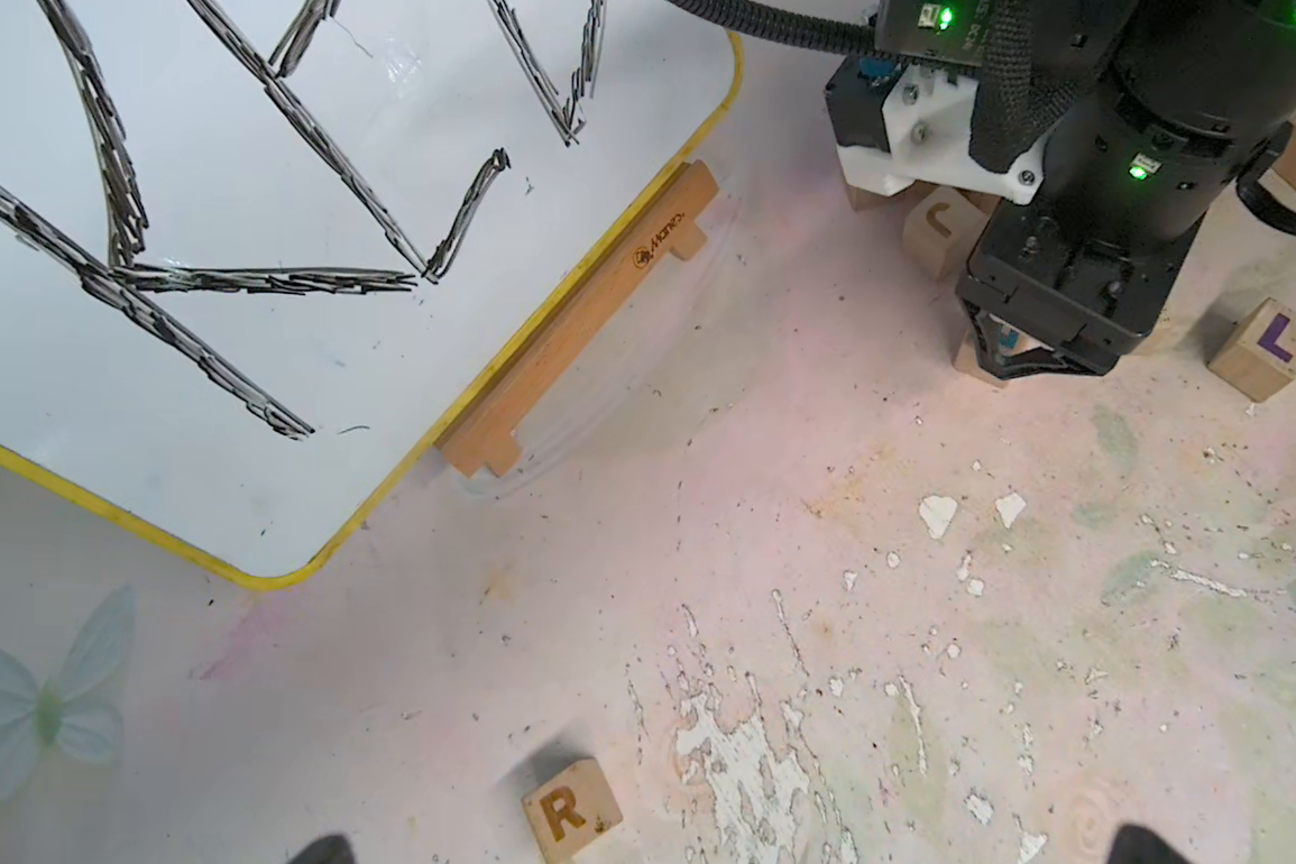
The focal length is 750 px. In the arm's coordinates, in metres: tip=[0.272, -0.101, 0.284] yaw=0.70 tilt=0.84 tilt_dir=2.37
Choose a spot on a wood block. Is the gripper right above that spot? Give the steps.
Wood block: at (570, 806)
Where the gripper would land: (798, 753)
Offset right in the picture ≈ -0.099 m
Offset up in the picture ≈ -0.018 m
Picture right, in the arm's axes = (cos(yaw), sin(yaw)) = (cos(0.70), sin(0.70)) = (0.765, 0.644)
Picture up, in the arm's axes = (-sin(yaw), cos(yaw)) = (-0.644, 0.765)
Move = offset right × picture right + offset up × picture up = -0.099 × (0.765, 0.644) + (-0.018) × (-0.644, 0.765) = (-0.064, -0.078) m
Target = tip + move = (0.272, -0.101) + (-0.064, -0.078) = (0.208, -0.179) m
Length of the move = √((-0.064)² + (-0.078)²) = 0.101 m
Lined up (within 0.02 m)? 0.101 ≥ 0.02, so no
